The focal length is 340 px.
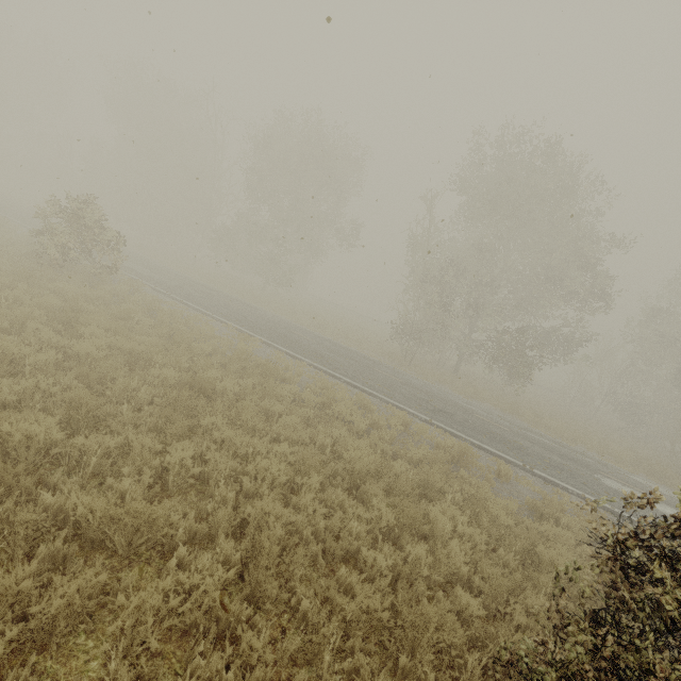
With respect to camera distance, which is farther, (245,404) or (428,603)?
(245,404)

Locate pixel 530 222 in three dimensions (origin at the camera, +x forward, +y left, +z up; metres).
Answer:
(22.00, -12.27, 7.60)

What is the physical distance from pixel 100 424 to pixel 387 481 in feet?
17.0

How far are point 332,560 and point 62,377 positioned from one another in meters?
5.73

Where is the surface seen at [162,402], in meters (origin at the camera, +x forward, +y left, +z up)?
(6.48, 3.39, -1.18)

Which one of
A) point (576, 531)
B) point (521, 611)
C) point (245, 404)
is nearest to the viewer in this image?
point (521, 611)

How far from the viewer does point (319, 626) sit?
3543 mm

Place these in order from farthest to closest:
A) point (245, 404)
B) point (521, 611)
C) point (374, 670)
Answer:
point (245, 404), point (521, 611), point (374, 670)

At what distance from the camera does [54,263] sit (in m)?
13.4

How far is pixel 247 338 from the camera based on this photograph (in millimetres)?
13031

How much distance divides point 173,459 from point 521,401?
25790 mm

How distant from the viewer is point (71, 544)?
377cm

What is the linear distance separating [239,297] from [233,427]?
19734mm

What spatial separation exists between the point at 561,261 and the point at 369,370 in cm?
1478

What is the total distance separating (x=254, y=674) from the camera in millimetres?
2904

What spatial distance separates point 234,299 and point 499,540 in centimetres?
1951

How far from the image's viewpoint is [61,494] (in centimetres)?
423

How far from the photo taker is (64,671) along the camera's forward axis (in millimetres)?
2768

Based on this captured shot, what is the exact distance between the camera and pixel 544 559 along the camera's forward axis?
5.99 m

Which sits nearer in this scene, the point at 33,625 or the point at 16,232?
the point at 33,625

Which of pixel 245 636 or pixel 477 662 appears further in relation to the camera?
pixel 477 662

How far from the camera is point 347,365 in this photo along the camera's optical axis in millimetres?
15422
